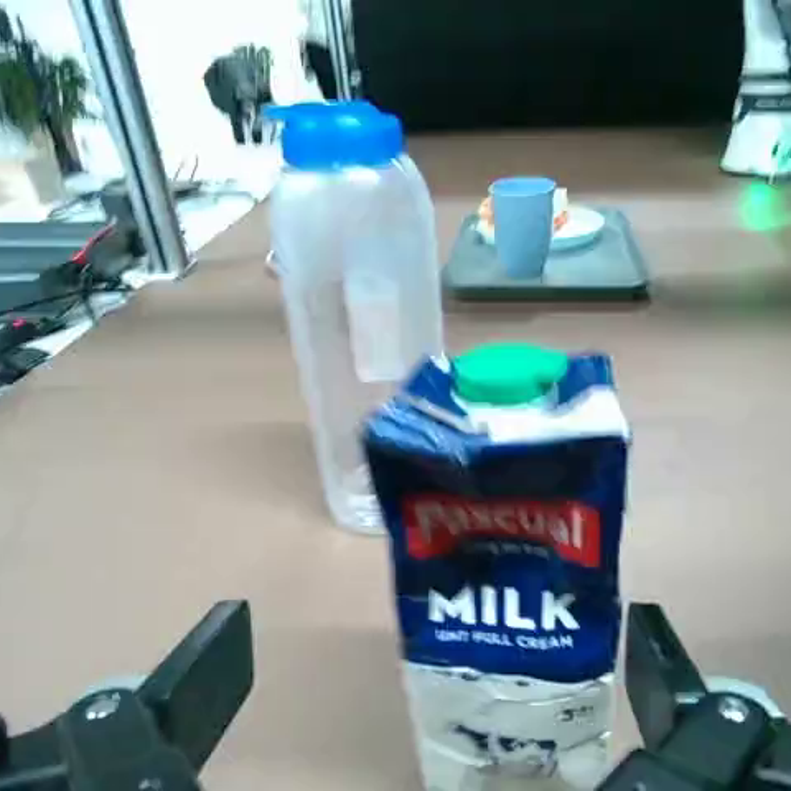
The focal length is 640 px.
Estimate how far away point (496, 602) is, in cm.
19.5
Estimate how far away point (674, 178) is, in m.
1.242
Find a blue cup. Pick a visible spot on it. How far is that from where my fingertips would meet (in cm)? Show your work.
Where the fingertips would meet: pixel (443, 612), depth ≈ 15.6 cm
Blue cup: pixel (524, 198), depth ≈ 73.1 cm
Forward = object depth − fingertip depth = 73.1 − 15.6 = 57.5 cm
Right of the fingertips ≈ 6.2 cm
Down from the fingertips ≈ -28.7 cm
Straight-line distance = √(forward² + right² + down²) = √(57.5² + 6.2² + (-28.7)²) = 64.6 cm
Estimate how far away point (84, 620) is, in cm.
36.9
